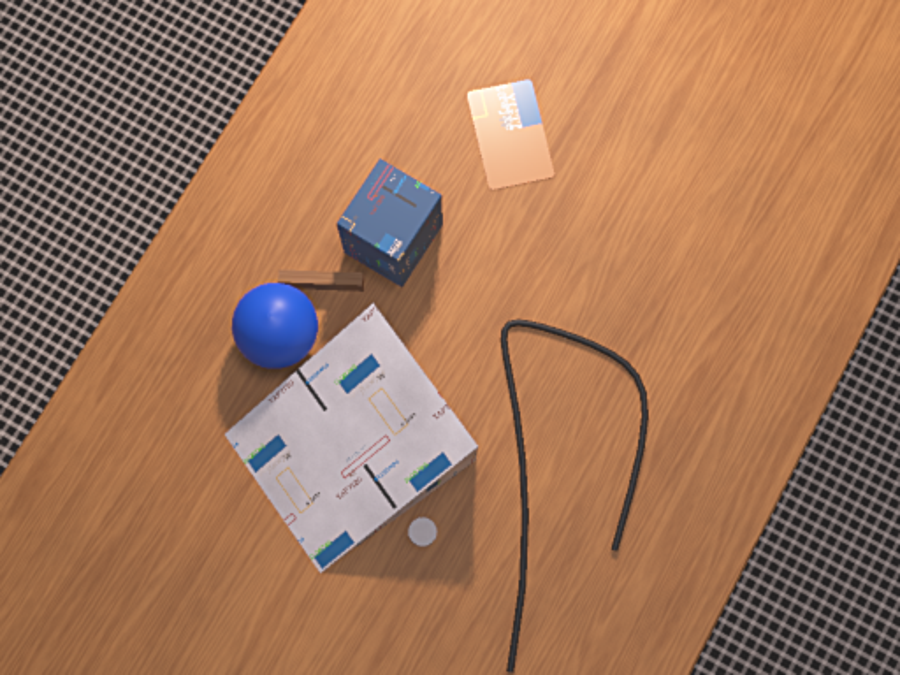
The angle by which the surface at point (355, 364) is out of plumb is 63°.
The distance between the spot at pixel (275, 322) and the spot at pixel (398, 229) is 11.3 cm.
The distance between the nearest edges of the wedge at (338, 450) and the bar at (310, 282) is 3.1 cm.
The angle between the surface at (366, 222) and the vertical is 90°.
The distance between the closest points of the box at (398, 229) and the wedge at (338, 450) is 3.6 cm.
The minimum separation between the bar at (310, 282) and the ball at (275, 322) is 0.8 cm.
